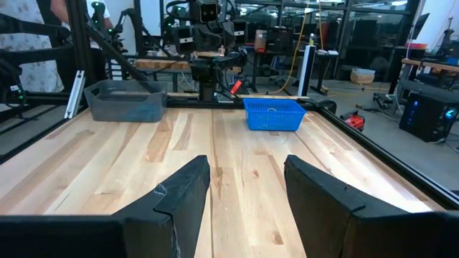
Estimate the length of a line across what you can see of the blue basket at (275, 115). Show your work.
Actual span ≈ 14.3 cm
Opposite edges: (246, 114), (303, 115)
Span in the image = √((303 − 246)² + (115 − 114)²) = 57 px
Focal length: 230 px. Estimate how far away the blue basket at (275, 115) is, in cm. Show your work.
Depth = focal length × actual span / span in the image = 230 × 14.3 / 57 = 57.7 cm
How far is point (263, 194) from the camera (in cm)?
36.6
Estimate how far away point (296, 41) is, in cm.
363.1
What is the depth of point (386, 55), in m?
4.826
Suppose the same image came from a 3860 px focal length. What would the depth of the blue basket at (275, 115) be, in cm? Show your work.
Depth = focal length × actual span / span in the image = 3860 × 14.3 / 57 = 968.4 cm
